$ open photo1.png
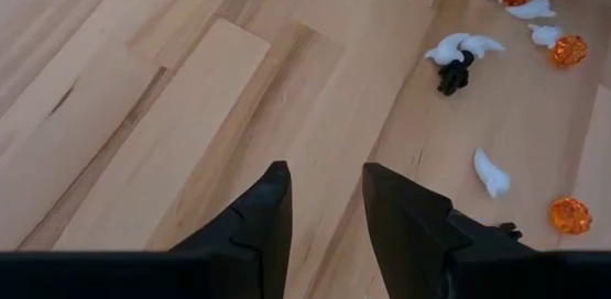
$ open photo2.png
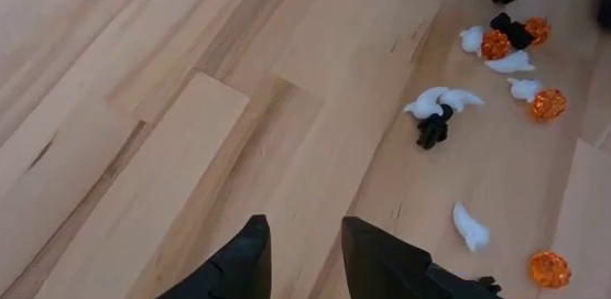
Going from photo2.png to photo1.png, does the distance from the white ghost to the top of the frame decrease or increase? decrease
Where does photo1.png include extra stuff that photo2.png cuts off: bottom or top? bottom
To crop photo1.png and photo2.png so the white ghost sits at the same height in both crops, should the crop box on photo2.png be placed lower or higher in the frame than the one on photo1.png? lower
